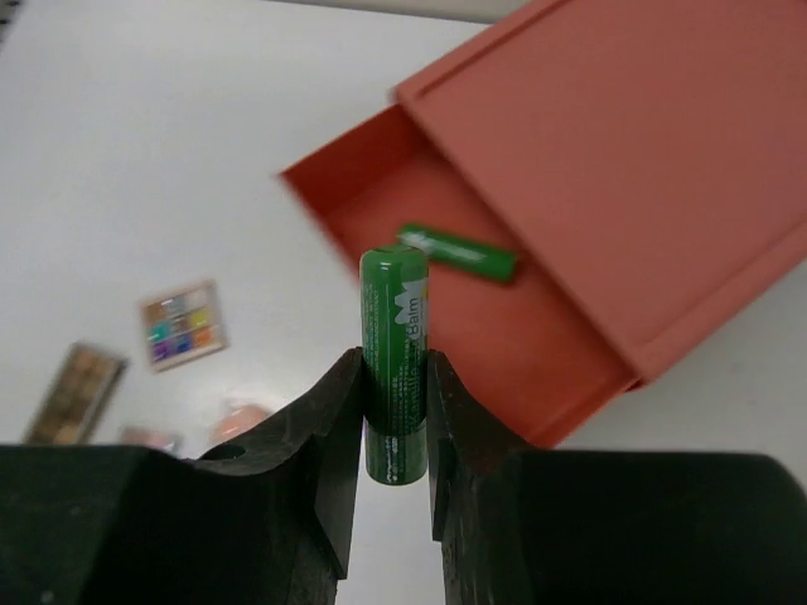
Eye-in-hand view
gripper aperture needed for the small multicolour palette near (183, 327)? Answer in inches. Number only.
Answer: 2.7
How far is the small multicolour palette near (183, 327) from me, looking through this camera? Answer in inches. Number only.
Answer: 17.9
